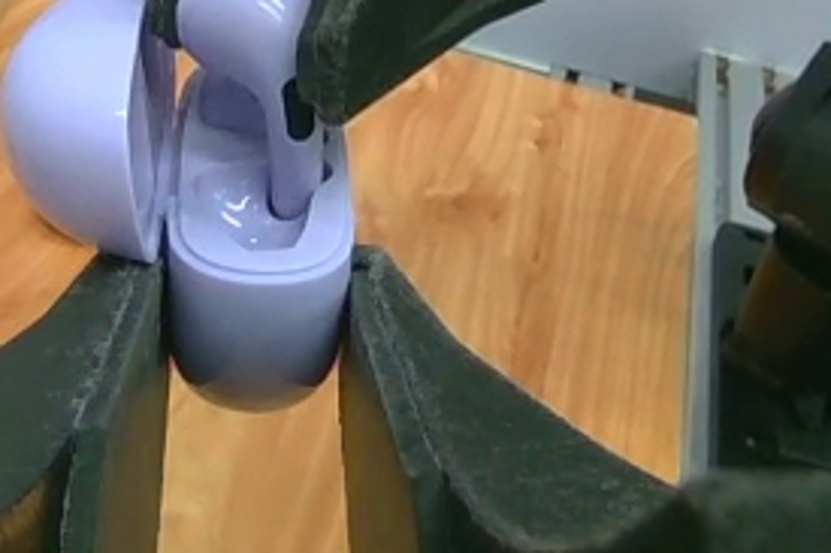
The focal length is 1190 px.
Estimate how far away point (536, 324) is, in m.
0.52
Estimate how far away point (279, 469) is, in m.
0.43
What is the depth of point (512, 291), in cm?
54.2
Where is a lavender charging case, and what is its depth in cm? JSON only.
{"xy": [131, 170], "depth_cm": 11.7}
